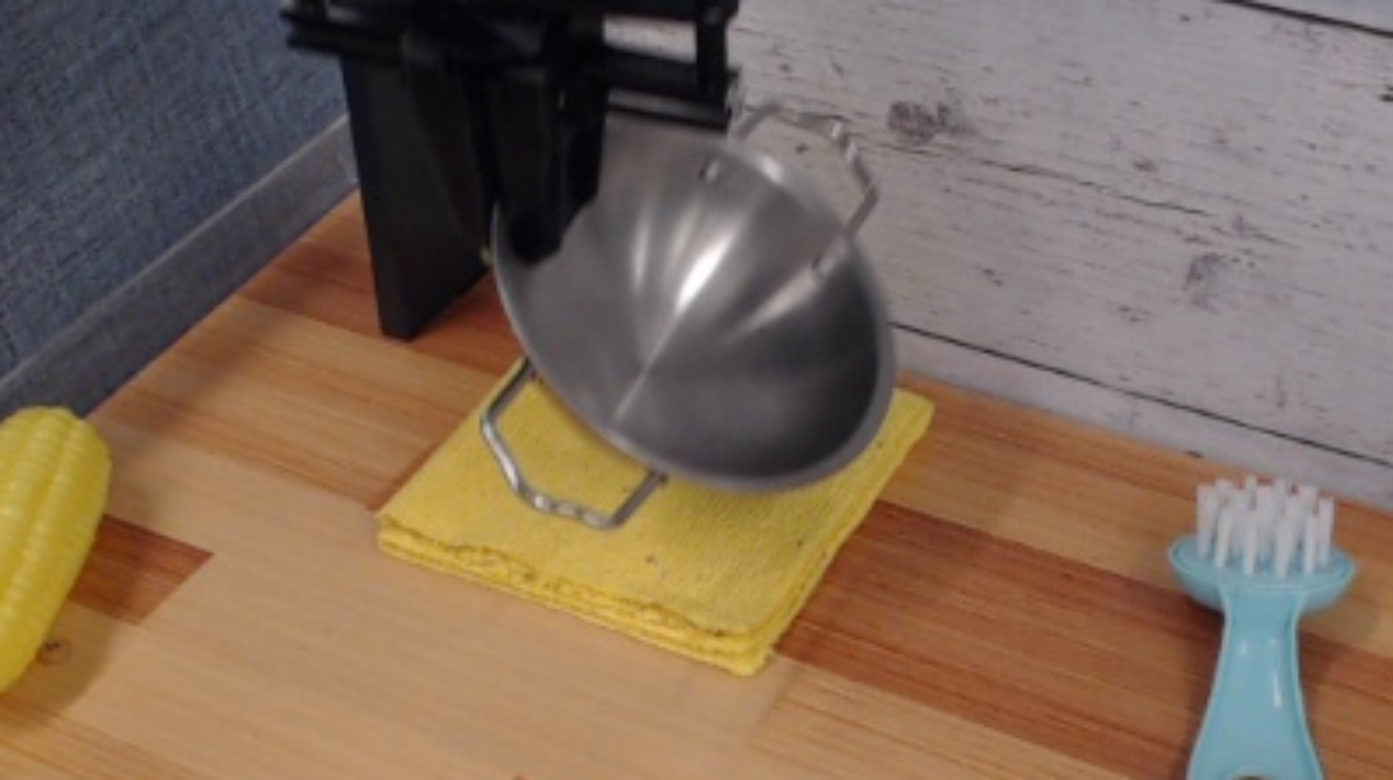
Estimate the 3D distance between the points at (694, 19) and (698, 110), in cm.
2.2
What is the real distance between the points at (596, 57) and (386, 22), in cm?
4.8
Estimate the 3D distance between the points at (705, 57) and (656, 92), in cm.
1.4
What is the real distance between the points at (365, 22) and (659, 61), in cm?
6.5
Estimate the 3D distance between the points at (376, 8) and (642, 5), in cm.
6.9
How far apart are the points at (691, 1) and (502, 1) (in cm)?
3.8
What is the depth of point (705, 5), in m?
0.42
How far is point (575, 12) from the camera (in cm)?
42.1
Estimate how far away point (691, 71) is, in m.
0.43
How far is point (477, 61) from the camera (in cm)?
44.6
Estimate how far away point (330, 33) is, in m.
0.45
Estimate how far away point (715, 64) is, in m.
0.43
